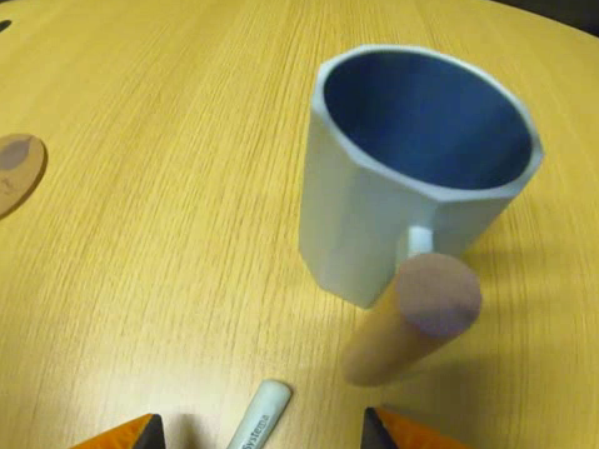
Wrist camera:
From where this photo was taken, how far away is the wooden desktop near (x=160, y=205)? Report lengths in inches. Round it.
8 in.
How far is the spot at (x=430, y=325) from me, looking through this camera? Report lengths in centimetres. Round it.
8 cm.
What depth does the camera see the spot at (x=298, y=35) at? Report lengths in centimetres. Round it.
32 cm.
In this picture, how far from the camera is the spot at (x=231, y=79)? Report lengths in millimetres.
278 mm.
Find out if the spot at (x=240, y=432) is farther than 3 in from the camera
Yes.
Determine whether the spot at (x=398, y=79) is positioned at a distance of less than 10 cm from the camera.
No.
